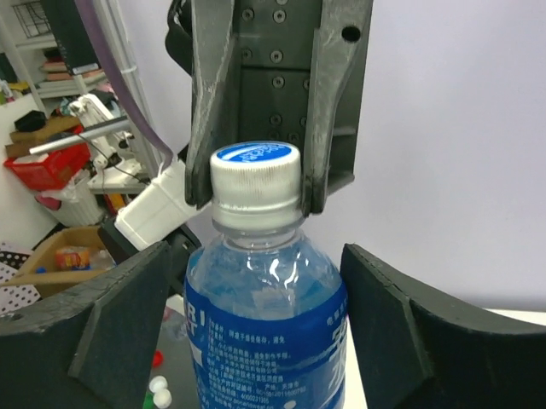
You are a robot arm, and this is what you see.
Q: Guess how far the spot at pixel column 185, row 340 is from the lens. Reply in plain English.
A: From the viewpoint of this photo, the spot at pixel column 185, row 340 is 78.2 cm away.
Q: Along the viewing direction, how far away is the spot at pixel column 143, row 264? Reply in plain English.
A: The depth of the spot at pixel column 143, row 264 is 11.5 cm.
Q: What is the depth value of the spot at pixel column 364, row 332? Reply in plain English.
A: The spot at pixel column 364, row 332 has a depth from the camera of 12.0 cm.
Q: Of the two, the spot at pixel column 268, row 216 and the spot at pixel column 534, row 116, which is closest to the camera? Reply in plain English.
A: Of the spot at pixel column 268, row 216 and the spot at pixel column 534, row 116, the camera is closer to the spot at pixel column 268, row 216.
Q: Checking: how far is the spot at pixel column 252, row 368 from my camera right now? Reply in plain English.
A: The picture puts the spot at pixel column 252, row 368 at a depth of 11.5 cm.
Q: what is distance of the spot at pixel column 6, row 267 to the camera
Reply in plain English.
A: From the viewpoint of this photo, the spot at pixel column 6, row 267 is 206.1 cm away.
